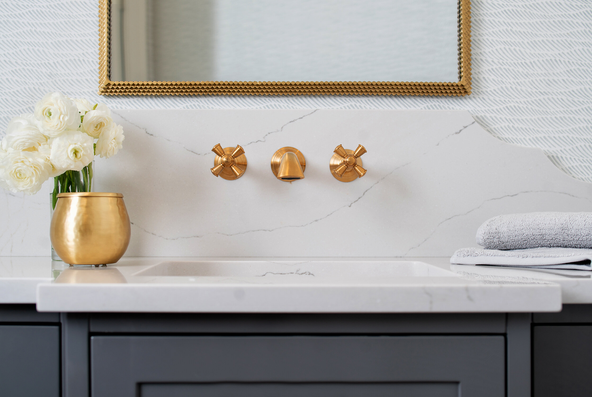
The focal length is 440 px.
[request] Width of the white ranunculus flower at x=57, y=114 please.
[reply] 6.7 cm
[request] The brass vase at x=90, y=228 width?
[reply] 11.3 cm
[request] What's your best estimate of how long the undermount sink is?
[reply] 53.5 cm
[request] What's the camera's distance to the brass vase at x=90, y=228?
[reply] 60.8 cm
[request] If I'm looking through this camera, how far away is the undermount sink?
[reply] 73.6 cm
